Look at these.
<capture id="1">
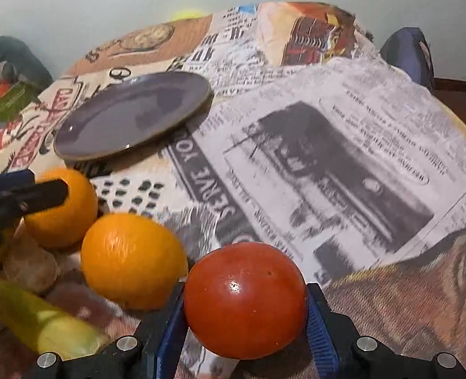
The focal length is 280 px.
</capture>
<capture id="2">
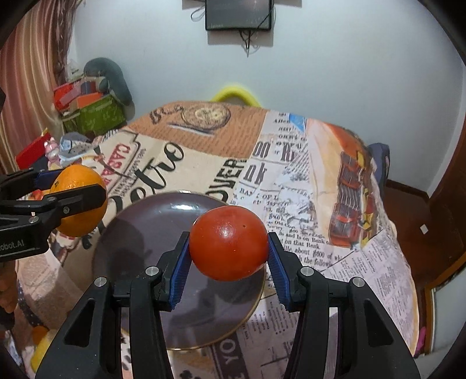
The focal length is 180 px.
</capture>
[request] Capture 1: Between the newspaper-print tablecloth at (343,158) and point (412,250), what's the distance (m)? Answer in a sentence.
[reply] As the crow flies, the newspaper-print tablecloth at (343,158) to point (412,250) is 0.090 metres.
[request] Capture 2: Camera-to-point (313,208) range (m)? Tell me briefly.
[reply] Point (313,208) has a depth from the camera of 0.241 metres.
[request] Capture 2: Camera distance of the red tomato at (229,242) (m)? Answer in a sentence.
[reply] From where the picture was taken, the red tomato at (229,242) is about 0.093 metres away.
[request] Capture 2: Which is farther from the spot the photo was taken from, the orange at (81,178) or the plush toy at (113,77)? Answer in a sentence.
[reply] Comparing the orange at (81,178) with the plush toy at (113,77), the object at greater depth is the plush toy.
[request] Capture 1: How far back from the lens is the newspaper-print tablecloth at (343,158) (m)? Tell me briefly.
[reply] The newspaper-print tablecloth at (343,158) sits 0.206 metres from the camera.
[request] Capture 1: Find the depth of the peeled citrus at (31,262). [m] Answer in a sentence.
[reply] The distance between the lens and the peeled citrus at (31,262) is 0.173 metres.
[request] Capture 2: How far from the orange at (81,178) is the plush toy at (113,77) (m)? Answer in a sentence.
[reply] distance from the plush toy at (113,77) to the orange at (81,178) is roughly 1.457 metres
